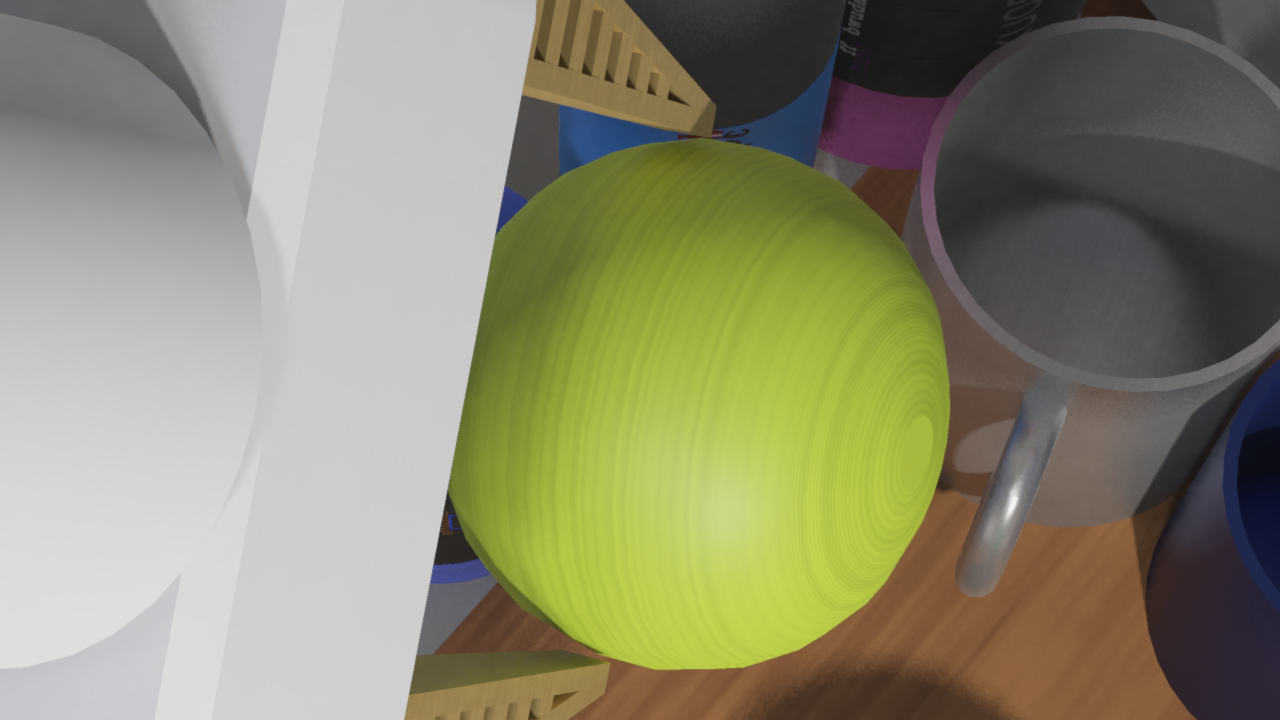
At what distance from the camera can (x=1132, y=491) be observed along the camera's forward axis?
0.68 meters

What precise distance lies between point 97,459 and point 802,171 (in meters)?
0.17

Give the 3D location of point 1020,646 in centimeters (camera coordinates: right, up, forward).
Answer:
(9.0, -6.8, 68.9)

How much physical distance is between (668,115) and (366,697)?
0.388 ft

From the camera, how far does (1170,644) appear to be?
2.215ft

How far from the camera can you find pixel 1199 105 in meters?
0.67

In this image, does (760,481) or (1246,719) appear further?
(1246,719)

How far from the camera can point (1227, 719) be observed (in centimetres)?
66.9

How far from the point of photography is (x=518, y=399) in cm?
40.2

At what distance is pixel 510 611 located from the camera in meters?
0.69

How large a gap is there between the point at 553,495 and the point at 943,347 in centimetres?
6.5

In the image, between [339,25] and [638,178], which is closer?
[339,25]

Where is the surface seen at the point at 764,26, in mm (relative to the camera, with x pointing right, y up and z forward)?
(25, 66, 580)

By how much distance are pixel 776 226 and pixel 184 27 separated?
5.05 inches

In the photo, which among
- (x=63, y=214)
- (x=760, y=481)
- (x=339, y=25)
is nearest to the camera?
(x=63, y=214)

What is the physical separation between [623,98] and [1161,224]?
357 mm

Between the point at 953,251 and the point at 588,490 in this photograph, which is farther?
the point at 953,251

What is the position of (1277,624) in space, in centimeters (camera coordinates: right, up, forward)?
(13.3, -5.5, 61.0)

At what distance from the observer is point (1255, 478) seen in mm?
703

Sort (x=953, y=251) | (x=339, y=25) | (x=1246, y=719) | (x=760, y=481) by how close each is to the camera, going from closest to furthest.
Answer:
(x=339, y=25) → (x=760, y=481) → (x=1246, y=719) → (x=953, y=251)

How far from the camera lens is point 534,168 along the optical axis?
0.73 m

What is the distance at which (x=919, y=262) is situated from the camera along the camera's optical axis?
0.64 meters
